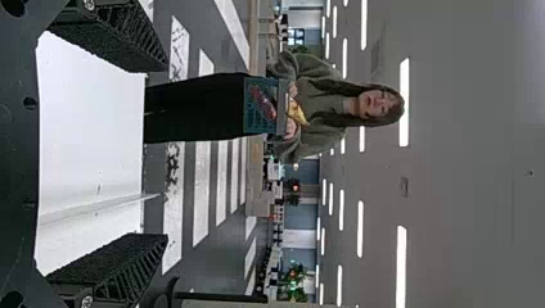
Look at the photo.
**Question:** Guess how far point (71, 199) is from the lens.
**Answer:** Approximately 17.5 in

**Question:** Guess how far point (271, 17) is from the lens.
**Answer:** Approximately 267.2 in

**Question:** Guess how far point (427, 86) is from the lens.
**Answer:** Approximately 134.2 in

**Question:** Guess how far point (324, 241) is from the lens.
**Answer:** Approximately 463.7 in

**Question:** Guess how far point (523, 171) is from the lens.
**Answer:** Approximately 76.3 in

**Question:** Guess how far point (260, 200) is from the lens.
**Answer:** Approximately 265.9 in

